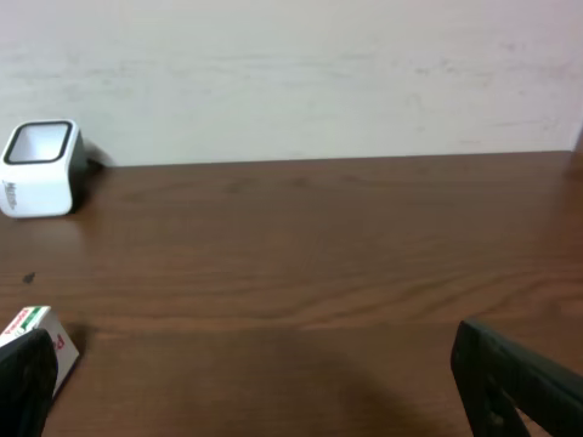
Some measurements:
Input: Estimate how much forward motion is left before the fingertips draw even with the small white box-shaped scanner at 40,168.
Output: 36.9 centimeters
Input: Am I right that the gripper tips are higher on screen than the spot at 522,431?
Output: yes
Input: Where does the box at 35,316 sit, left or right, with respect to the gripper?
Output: left
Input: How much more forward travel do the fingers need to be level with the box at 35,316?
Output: 14.0 centimeters
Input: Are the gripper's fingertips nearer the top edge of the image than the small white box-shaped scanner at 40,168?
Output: no
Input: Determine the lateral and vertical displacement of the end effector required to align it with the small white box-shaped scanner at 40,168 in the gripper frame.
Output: left 24.4 centimeters, then down 6.8 centimeters
